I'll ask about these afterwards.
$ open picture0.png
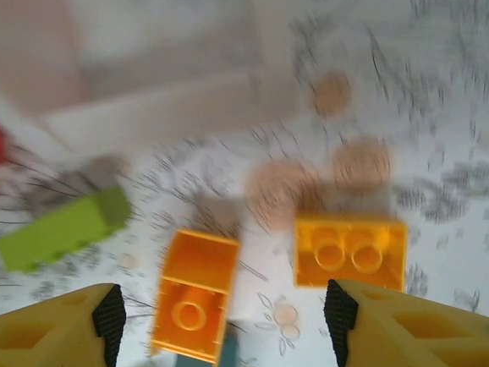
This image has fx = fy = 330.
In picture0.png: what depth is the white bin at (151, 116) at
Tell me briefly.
The camera is 140 mm from the white bin at (151, 116).
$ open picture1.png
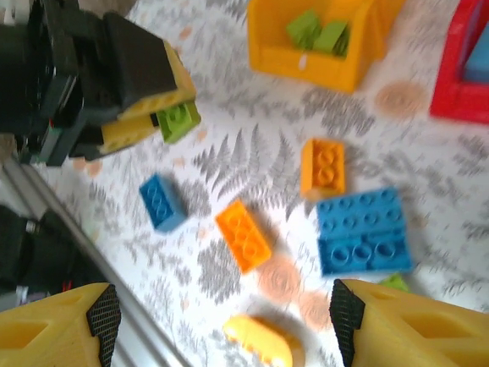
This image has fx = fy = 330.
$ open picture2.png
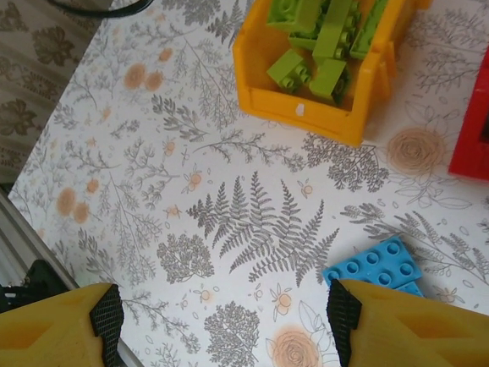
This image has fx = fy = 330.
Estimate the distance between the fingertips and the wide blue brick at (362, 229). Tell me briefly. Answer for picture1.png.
roughly 193 mm
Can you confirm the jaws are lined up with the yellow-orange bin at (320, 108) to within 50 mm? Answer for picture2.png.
no
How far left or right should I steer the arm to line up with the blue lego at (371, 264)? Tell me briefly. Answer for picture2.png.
For the blue lego at (371, 264): 110 mm right.
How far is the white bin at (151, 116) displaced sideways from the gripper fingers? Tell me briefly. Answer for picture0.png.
30 mm left, approximately.
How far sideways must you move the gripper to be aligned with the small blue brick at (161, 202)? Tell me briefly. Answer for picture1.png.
Something like 66 mm left.
